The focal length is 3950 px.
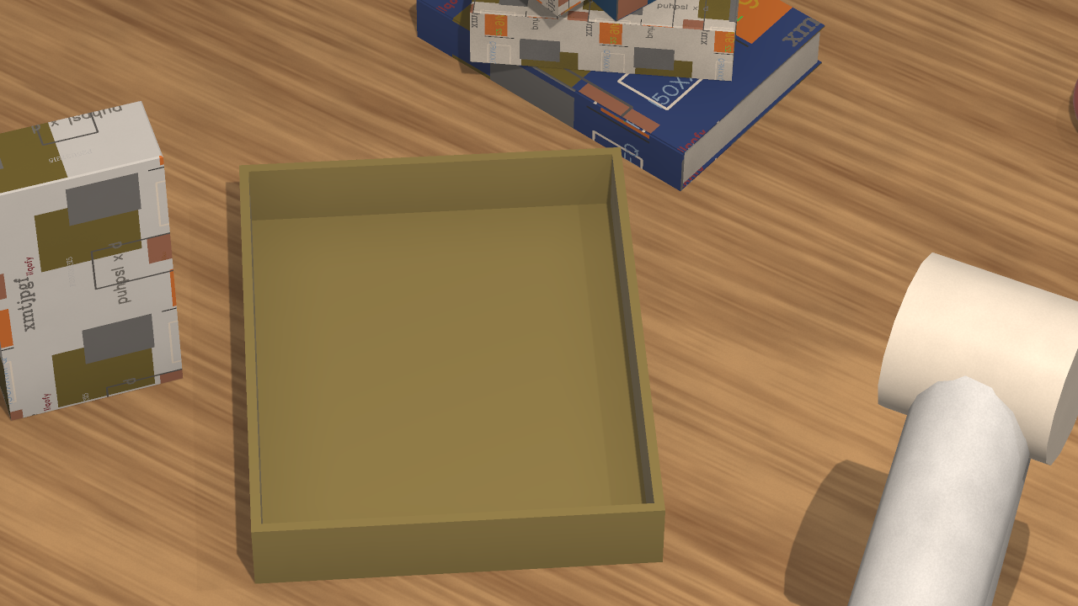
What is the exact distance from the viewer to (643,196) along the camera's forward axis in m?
2.15

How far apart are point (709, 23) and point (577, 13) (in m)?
0.07

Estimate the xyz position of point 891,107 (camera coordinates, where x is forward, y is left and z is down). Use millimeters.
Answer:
(2197, -196, -109)

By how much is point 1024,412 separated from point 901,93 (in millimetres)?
622

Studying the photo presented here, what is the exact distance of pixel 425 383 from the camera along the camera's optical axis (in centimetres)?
205.5

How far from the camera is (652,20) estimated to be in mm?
2143

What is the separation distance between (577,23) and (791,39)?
0.13 m

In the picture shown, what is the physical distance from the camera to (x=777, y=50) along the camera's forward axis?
2.18m

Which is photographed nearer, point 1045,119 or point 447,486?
point 447,486

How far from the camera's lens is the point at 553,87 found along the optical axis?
2173 mm

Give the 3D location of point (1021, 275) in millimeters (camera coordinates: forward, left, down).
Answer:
(2113, -258, -15)

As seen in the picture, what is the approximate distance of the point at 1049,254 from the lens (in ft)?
6.97

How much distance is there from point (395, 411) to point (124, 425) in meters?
0.14

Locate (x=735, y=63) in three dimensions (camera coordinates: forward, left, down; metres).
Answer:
(2.177, -0.108, -0.132)

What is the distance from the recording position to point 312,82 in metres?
2.21

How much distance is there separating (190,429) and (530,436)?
6.90 inches

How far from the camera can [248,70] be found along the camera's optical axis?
2212 millimetres

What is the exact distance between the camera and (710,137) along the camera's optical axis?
2.15 m

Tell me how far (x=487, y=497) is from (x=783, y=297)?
210 mm

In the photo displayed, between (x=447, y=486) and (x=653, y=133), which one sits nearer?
(x=447, y=486)
